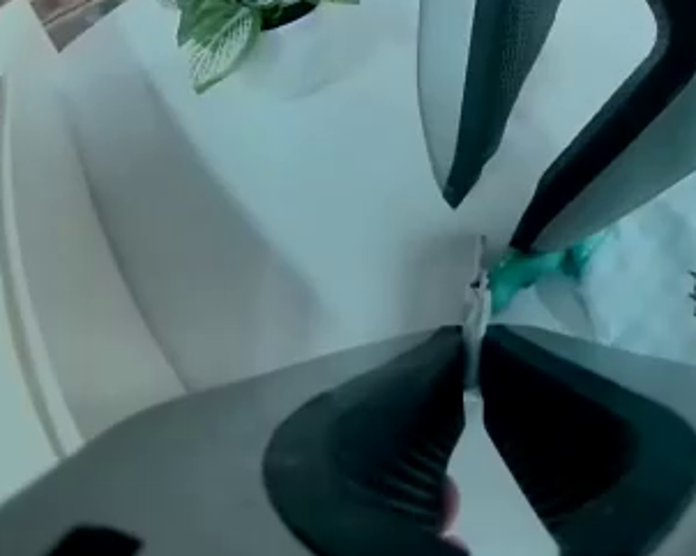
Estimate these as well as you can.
What's the range from the camera to the surface at (190, 1) in meters? Use a full sentence. Answer: From the lens, the surface at (190, 1) is about 0.104 meters away.
Is the surface at (561, 199) set back farther from the camera than the surface at (584, 93)? (yes/no) Answer: No
How far do you reckon the surface at (404, 141) is from the surface at (584, 93) in meters? Use a full sentence. Answer: The surface at (584, 93) lies at a distance from the surface at (404, 141) of about 0.105 meters.
